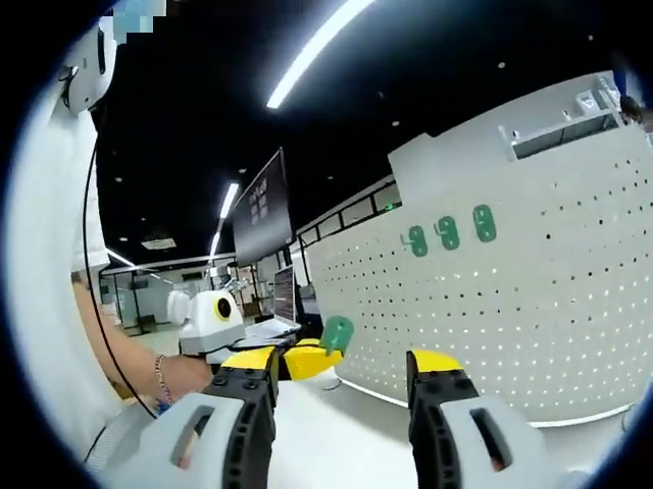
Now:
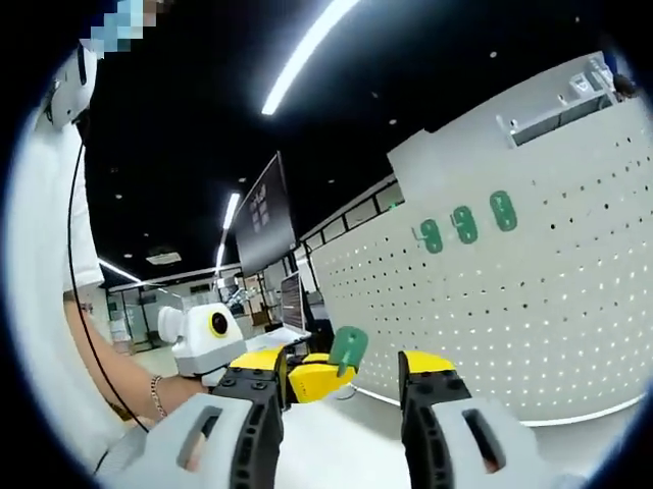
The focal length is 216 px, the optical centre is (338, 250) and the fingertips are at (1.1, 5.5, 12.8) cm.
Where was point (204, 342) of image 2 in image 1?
[210, 324]
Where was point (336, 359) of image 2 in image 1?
[325, 343]
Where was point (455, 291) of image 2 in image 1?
[438, 293]
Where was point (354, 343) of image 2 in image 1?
[342, 331]
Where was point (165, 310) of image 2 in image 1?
[174, 294]
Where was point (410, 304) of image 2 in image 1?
[396, 302]
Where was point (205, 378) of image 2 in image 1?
[209, 356]
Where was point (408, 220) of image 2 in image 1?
[398, 225]
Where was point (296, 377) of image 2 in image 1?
[290, 357]
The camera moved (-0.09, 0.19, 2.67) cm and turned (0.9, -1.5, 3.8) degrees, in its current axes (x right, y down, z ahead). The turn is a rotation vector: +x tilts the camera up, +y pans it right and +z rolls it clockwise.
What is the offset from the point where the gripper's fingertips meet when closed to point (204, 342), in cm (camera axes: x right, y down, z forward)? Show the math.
Match in image 1: (210, 324)
Lens distortion: too large to triangulate
Estimated depth ≈ 15.6 cm
Right of the camera ≈ -12.2 cm
Down from the camera ≈ 8.5 cm
From the fingertips = (right, down, depth) − fingertips = (-12.2, 8.5, 15.6) − (1.1, 5.5, 12.8) = (-13.3, 3.0, 2.8) cm
If I closed now, would that point be between the fingertips? no
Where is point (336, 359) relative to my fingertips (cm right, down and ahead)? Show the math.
Match in image 1: (325, 343)
Lens distortion: too large to triangulate
Estimated depth ≈ 14.9 cm
Right of the camera ≈ -0.2 cm
Down from the camera ≈ 8.3 cm
From the fingertips = (right, down, depth) − fingertips = (-0.2, 8.3, 14.9) − (1.1, 5.5, 12.8) = (-1.3, 2.8, 2.1) cm
If I closed now, would that point be between the fingertips? no
